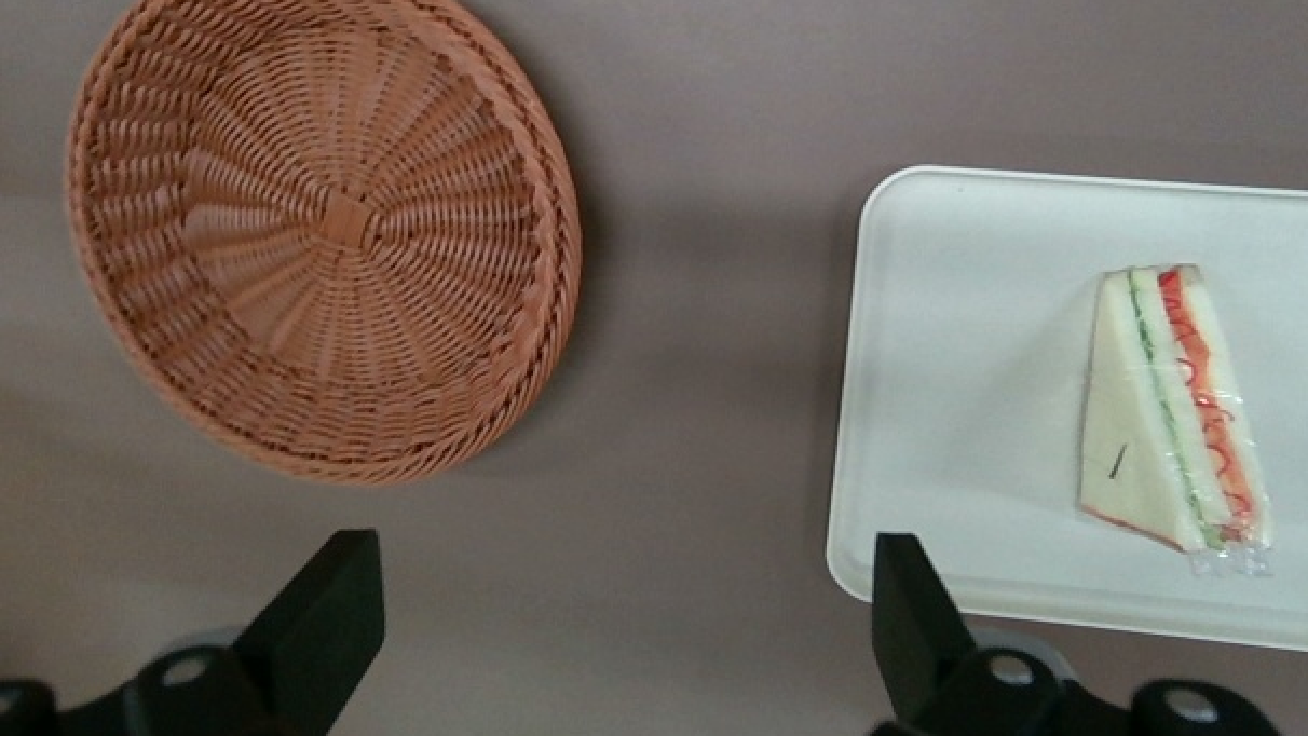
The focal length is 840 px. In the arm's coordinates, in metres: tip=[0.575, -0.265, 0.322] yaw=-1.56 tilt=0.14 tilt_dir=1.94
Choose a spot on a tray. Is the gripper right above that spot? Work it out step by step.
Tray: at (972, 374)
Where the gripper would land: (743, 248)
Error right in the picture ≈ 0.129 m
Error up in the picture ≈ -0.071 m
Picture right, in the arm's axes = (cos(yaw), sin(yaw)) = (cos(-1.56), sin(-1.56)) = (0.011, -1.000)
Picture up, in the arm's axes = (-sin(yaw), cos(yaw)) = (1.000, 0.011)
Move = error right · picture right + error up · picture up = 0.129 · (0.011, -1.000) + (-0.071) · (1.000, 0.011) = (-0.070, -0.130) m
Goal = tip + move = (0.575, -0.265) + (-0.070, -0.130) = (0.505, -0.395) m
Length of the move = √((-0.070)² + (-0.130)²) = 0.148 m
Lined up (within 0.02 m)? 0.148 ≥ 0.02, so no
